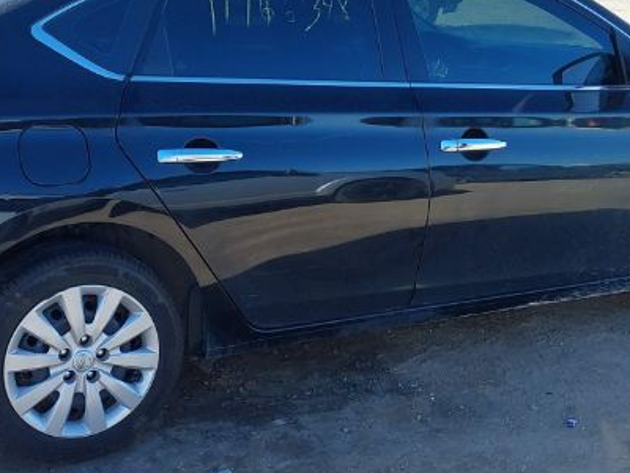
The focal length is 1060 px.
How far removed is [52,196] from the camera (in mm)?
3312

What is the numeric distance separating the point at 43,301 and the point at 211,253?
1.99 ft

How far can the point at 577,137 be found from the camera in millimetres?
4369

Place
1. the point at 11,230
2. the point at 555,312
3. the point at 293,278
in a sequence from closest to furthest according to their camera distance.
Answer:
the point at 11,230 < the point at 293,278 < the point at 555,312

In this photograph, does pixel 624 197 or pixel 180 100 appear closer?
pixel 180 100

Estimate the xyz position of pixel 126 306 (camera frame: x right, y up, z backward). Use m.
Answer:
(-0.63, -0.24, -3.55)

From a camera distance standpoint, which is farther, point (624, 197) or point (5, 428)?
point (624, 197)

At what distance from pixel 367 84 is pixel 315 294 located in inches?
31.2

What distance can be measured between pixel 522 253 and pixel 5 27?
2.20 m

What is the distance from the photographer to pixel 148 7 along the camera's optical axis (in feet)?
11.8

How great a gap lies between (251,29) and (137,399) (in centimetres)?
136

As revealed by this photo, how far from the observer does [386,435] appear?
3879 mm

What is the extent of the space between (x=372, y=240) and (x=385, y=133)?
396mm

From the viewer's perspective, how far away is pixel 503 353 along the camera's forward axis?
15.1 feet

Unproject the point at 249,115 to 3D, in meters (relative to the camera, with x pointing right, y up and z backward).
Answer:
(-0.23, 0.41, -3.66)

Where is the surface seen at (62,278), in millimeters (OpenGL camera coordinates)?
(-815, -134, -3382)

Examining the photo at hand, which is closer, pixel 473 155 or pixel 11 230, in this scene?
pixel 11 230

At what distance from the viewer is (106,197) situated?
339cm

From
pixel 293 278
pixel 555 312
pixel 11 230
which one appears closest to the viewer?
pixel 11 230

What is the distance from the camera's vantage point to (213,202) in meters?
3.60

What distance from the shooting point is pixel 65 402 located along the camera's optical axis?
350cm

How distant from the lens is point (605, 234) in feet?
14.9

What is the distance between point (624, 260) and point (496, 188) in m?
0.84
